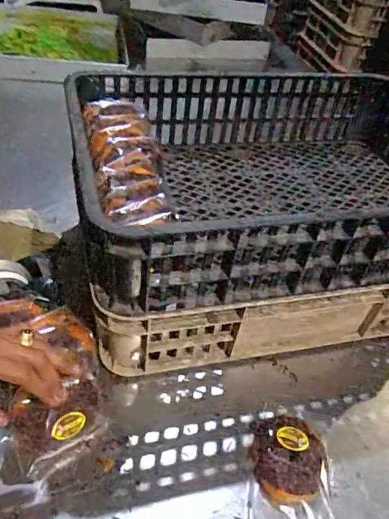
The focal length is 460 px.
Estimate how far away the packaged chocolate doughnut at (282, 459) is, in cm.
57.6
